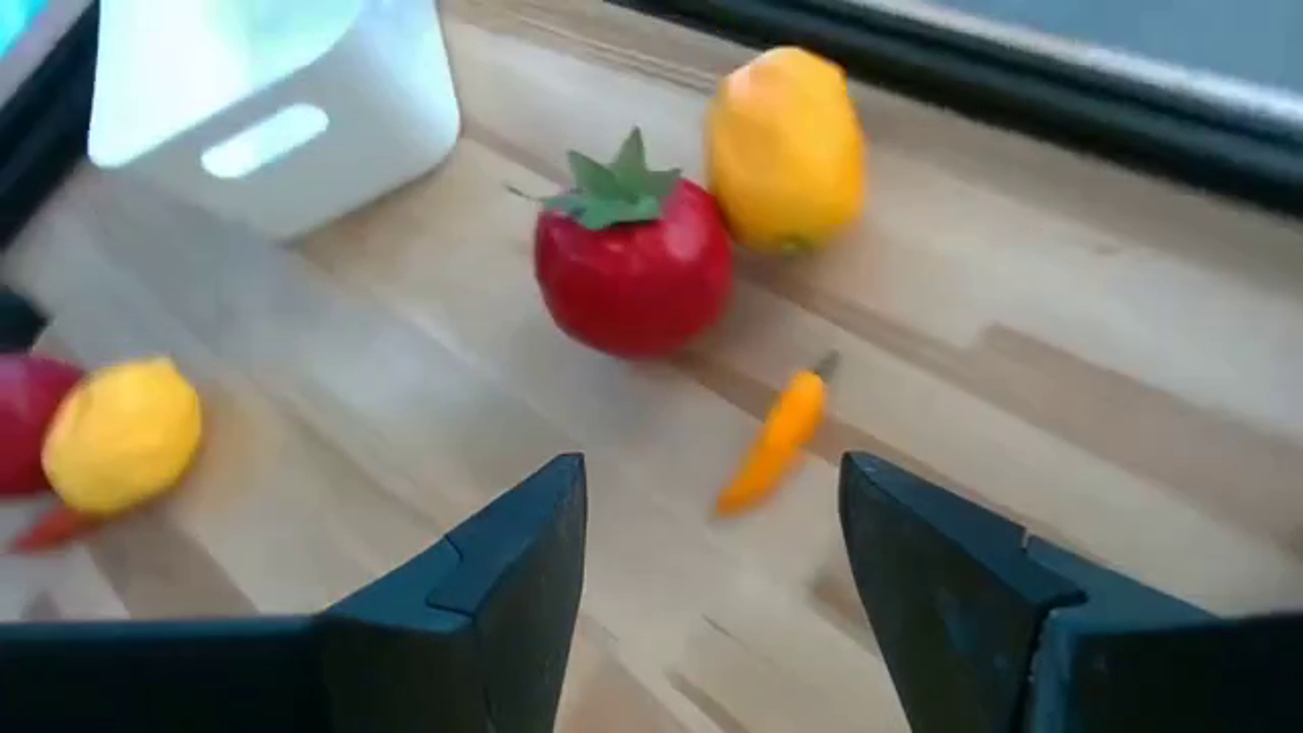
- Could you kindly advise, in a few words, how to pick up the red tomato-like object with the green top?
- Grasp its sides gently, please.
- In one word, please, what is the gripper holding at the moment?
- Nothing
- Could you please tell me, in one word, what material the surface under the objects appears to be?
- Wood
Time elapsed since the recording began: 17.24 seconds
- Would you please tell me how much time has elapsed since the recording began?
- 17.24 seconds
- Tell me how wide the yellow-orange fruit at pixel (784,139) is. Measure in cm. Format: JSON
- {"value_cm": 5.2}
